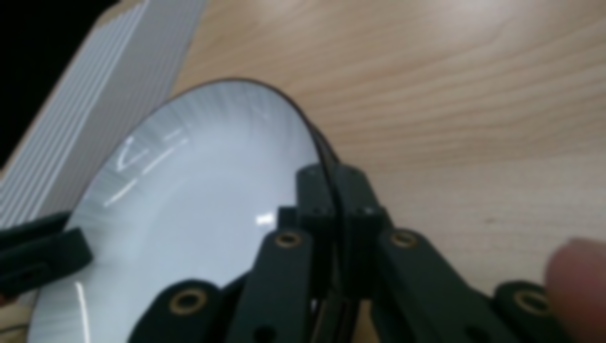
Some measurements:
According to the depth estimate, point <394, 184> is 15.2 centimetres from the camera.
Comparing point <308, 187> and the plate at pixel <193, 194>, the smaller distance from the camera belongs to point <308, 187>.
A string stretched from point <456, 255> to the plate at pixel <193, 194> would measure 14.7 centimetres.
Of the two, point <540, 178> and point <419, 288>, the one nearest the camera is point <419, 288>.
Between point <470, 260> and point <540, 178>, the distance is 4.4 centimetres.
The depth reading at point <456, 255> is 12.5 centimetres.
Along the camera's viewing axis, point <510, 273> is 11.4 centimetres out.
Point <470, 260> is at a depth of 12.2 centimetres.
